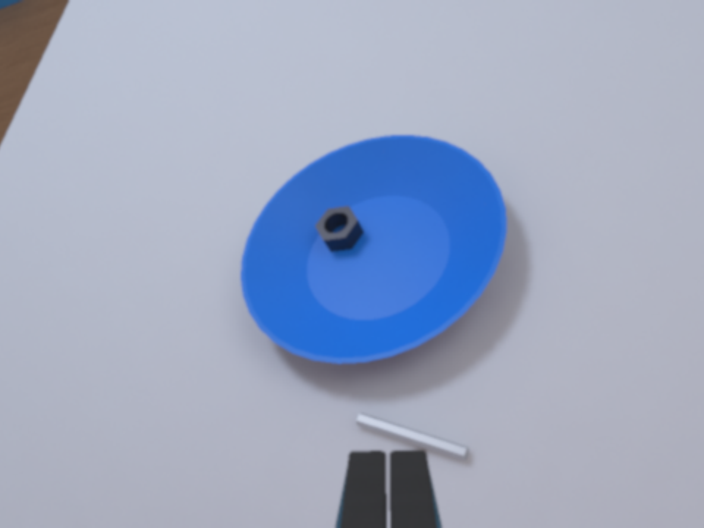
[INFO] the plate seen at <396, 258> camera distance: 35.3 cm
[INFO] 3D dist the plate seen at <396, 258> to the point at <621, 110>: 17.7 cm
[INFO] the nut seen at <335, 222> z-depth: 38.0 cm
